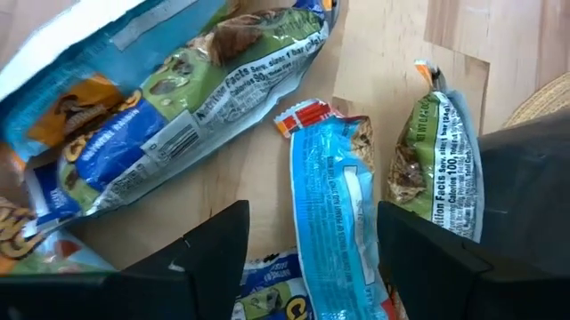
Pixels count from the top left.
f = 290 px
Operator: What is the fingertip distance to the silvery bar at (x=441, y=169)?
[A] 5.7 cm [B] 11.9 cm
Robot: A
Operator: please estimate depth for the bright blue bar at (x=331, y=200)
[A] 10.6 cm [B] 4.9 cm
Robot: A
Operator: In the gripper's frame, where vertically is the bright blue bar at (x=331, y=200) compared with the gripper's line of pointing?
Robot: 0.6 cm up
